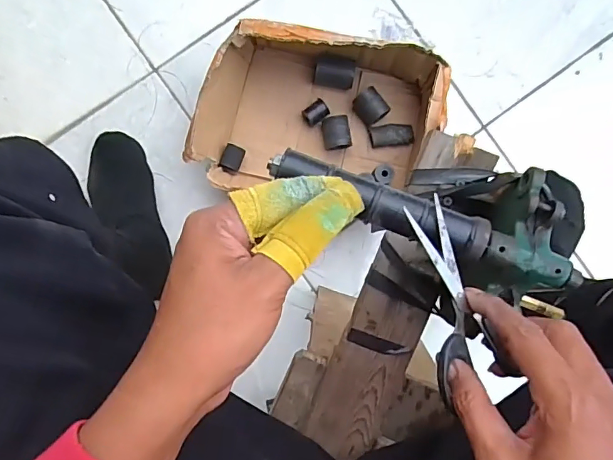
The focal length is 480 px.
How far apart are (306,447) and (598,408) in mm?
246

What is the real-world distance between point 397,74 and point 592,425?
25.67 inches

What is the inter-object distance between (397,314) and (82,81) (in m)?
0.665

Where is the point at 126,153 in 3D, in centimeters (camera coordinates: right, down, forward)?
(-29.1, -12.5, 77.3)

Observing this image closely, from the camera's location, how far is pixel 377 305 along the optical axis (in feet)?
1.474

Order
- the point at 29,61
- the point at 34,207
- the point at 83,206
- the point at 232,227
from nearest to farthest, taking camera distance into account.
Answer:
the point at 232,227 < the point at 34,207 < the point at 83,206 < the point at 29,61

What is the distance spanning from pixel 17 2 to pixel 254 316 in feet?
2.689

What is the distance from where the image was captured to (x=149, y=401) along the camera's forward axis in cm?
23.9

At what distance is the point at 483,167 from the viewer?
435 millimetres

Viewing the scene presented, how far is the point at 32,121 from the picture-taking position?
2.596 feet

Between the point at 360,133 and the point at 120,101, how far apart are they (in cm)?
40.7

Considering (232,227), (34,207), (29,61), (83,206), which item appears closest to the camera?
(232,227)

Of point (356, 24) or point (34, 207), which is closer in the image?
point (34, 207)

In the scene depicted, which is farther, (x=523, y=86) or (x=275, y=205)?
(x=523, y=86)

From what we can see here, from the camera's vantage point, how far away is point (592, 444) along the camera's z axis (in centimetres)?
24.6

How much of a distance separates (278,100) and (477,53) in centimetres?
35.8

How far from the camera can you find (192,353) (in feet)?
0.801

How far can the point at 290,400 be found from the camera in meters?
0.480

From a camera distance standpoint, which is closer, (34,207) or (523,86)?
(34,207)

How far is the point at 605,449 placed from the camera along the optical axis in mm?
245

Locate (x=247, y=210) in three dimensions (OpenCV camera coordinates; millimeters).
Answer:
(-34, -11, 274)

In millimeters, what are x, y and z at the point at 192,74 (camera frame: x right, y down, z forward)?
(-193, -262, 803)

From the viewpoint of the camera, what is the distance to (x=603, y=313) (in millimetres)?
513
